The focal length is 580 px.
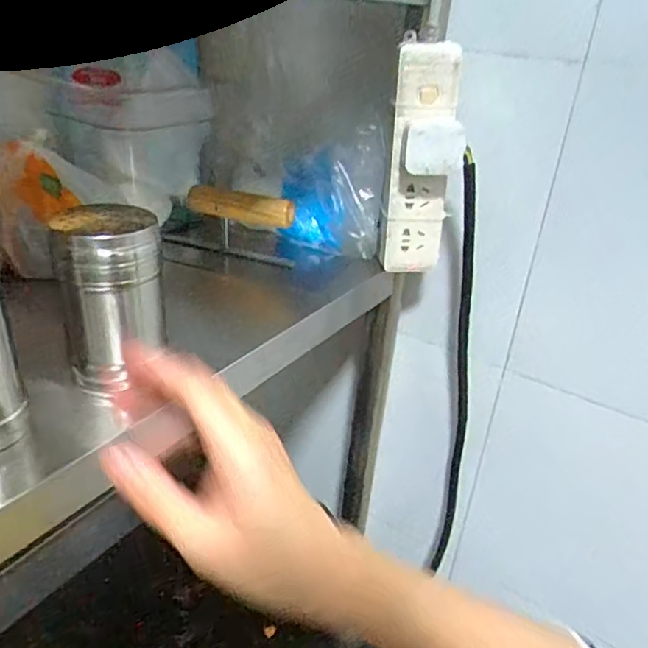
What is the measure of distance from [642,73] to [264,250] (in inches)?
14.36

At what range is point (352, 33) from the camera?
528 mm

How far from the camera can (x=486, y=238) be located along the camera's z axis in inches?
23.68

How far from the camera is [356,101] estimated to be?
1.793ft

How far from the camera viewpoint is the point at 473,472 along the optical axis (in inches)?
28.09

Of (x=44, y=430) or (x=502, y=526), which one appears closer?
(x=44, y=430)

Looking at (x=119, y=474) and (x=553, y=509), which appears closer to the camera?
(x=119, y=474)

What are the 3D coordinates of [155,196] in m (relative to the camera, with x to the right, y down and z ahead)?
(-0.172, -0.130, 0.587)

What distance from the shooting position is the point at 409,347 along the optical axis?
0.77 metres

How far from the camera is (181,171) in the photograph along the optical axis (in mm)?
604

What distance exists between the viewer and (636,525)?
58.3cm

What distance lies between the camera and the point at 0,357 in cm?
30.8

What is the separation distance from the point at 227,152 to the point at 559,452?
18.91 inches

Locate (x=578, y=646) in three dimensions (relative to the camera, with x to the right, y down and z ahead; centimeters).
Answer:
(15.0, 19.0, 34.0)

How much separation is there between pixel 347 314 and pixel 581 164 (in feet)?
0.82

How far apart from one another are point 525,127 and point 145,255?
370 mm

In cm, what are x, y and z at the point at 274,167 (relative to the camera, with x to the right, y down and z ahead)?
(-5.3, -16.6, 61.4)

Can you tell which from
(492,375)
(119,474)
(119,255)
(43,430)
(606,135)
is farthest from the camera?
(492,375)

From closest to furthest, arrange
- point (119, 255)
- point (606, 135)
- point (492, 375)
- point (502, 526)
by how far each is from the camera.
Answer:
point (119, 255), point (606, 135), point (492, 375), point (502, 526)

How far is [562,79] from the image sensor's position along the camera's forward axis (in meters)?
0.48

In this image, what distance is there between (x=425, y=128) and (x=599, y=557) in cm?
50.1

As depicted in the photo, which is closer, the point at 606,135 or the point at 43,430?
the point at 606,135

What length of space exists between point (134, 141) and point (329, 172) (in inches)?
7.42
